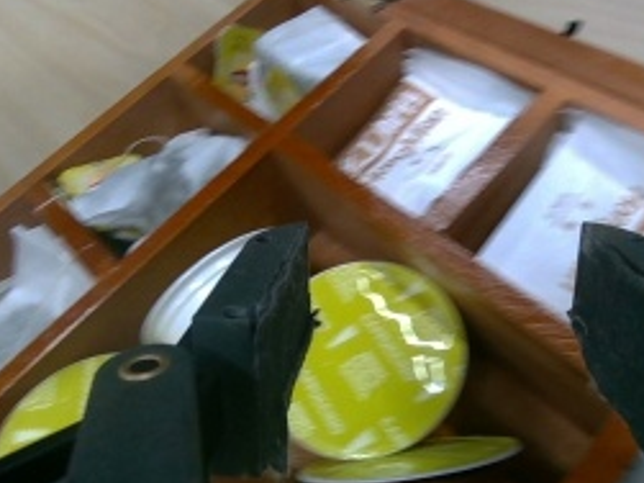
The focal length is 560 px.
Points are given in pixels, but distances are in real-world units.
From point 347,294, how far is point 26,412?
92 mm

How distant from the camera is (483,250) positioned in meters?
0.149

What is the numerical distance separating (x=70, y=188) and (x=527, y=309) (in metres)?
0.154

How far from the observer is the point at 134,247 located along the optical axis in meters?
0.178

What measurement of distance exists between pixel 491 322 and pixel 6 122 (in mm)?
292

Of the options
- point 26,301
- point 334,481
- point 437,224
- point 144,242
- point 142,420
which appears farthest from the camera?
point 26,301

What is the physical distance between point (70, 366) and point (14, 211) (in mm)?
64

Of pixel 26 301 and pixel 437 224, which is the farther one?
pixel 26 301

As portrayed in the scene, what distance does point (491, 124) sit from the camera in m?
0.169

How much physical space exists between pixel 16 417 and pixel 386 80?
0.486 feet

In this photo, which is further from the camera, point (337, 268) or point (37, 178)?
point (37, 178)

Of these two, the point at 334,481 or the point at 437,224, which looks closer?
the point at 334,481

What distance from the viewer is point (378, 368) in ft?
0.470

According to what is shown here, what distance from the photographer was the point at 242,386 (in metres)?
0.073

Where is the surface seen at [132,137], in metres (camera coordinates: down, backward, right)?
(-0.039, -0.216, -0.069)

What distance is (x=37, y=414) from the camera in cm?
16.2

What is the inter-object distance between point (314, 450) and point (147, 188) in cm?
9.7

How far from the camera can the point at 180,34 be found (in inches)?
12.32

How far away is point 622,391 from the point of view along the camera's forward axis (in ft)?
0.250

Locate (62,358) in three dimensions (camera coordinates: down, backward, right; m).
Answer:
(0.033, -0.168, -0.072)

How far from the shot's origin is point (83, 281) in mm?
182

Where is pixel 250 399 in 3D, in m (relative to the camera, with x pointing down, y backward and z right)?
(0.020, -0.073, -0.009)

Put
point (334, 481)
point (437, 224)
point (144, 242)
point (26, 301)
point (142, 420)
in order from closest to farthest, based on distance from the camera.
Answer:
point (142, 420) → point (334, 481) → point (437, 224) → point (144, 242) → point (26, 301)
